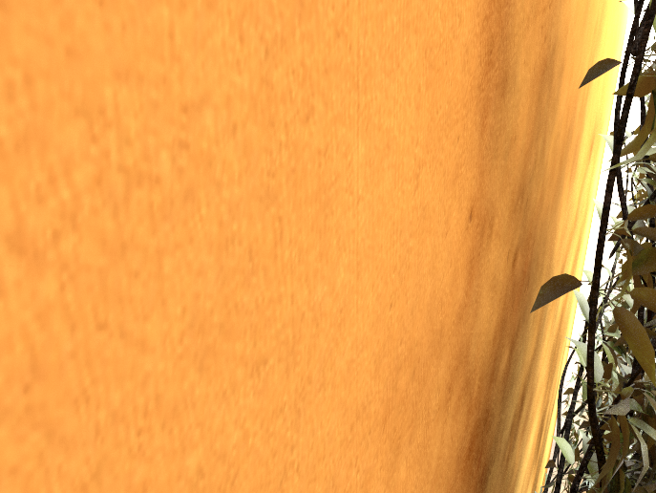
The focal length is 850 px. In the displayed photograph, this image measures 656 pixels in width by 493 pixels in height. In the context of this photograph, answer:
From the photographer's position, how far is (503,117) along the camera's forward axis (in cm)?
86

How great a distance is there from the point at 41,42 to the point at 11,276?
2.2 inches

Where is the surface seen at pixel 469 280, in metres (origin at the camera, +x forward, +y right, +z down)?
(0.82, 0.14, 0.03)

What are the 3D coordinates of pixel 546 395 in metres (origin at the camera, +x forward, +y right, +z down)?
(2.37, 0.60, 0.41)

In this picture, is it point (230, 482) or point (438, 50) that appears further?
point (438, 50)

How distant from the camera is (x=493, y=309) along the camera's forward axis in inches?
40.1

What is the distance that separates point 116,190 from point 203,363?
0.09 m

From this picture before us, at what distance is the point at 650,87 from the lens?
2.83ft

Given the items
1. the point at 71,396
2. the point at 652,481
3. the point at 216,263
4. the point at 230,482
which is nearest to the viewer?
the point at 71,396

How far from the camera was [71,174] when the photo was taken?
8.3 inches

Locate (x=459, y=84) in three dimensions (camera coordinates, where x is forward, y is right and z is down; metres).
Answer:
(0.63, 0.10, -0.12)

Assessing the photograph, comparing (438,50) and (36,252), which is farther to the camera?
(438,50)

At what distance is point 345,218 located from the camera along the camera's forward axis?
428 mm

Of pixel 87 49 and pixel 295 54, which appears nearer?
pixel 87 49

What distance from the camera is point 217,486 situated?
1.08 feet

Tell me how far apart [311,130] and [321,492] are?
0.21m

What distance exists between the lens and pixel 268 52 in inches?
12.3

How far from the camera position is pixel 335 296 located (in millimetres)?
434

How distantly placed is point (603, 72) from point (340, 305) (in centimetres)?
90

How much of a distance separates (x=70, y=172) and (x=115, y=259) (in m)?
0.03

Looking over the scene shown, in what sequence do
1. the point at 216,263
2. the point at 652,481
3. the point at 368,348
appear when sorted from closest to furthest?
the point at 216,263 → the point at 368,348 → the point at 652,481

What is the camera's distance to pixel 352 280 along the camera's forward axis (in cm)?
46

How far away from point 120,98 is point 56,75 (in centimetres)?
3
